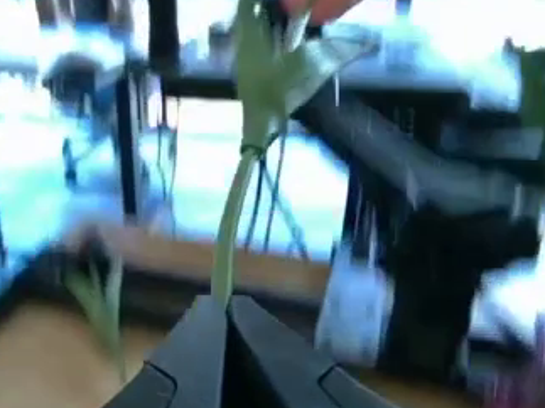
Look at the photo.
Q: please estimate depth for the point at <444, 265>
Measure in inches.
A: The camera is 16.0 inches from the point at <444, 265>.
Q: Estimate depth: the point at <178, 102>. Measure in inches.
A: I'd estimate 31.7 inches.
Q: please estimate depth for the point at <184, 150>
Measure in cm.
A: It's roughly 315.8 centimetres from the lens.
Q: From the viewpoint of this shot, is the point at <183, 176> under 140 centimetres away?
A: No
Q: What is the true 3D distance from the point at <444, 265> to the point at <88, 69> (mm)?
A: The distance is about 1540 millimetres.
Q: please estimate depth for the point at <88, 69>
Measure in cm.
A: The point at <88, 69> sits about 169.1 centimetres away.
